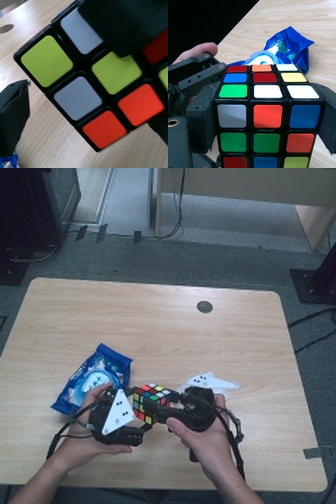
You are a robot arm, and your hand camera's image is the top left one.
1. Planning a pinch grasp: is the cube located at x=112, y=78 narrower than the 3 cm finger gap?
yes
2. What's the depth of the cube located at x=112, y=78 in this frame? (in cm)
Approximately 8.0 cm.
